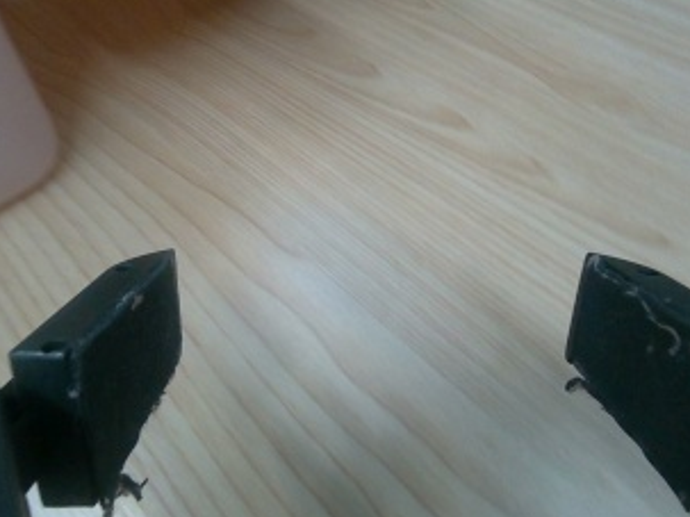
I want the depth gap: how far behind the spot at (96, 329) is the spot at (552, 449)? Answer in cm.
~7.0 centimeters

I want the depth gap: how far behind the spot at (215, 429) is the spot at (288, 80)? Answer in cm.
~8.6 centimeters

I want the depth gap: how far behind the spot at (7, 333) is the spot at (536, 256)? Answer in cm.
~2.8 centimeters

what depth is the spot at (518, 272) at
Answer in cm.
~16.8 centimeters

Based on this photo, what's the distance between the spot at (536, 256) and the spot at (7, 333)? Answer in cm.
~17.1 centimeters

